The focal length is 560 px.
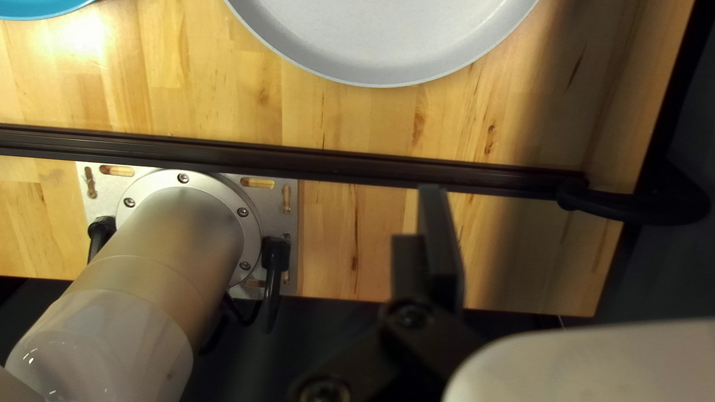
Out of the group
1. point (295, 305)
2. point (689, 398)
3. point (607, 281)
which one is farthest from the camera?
point (295, 305)

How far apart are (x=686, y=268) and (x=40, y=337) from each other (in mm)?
492

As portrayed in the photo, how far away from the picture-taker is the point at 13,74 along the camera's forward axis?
44.6 centimetres

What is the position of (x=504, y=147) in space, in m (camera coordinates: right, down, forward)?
(0.120, -0.043, 0.451)

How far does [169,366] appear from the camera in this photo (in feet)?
1.07

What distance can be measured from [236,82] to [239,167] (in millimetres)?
68

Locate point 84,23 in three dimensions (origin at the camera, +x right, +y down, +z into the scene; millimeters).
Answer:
(-203, -132, 425)

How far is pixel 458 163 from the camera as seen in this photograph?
460mm

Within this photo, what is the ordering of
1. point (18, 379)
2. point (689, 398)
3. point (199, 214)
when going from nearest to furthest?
1. point (689, 398)
2. point (18, 379)
3. point (199, 214)

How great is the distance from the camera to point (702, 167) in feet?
1.49

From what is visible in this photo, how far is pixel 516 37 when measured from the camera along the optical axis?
410 millimetres

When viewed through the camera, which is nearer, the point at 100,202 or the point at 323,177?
the point at 323,177

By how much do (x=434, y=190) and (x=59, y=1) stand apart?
37.5cm

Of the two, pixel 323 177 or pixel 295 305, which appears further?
pixel 295 305

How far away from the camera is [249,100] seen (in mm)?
445

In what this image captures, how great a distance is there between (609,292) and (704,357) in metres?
0.51

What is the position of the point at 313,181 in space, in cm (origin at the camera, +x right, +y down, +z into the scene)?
(-3.7, -1.7, 47.1)

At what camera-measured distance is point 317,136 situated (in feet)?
1.49

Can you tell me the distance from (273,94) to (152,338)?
20.7 centimetres

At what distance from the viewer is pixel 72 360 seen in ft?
1.03

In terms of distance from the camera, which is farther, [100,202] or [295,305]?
[295,305]

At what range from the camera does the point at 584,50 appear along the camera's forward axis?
412 millimetres

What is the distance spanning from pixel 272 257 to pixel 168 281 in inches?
5.49
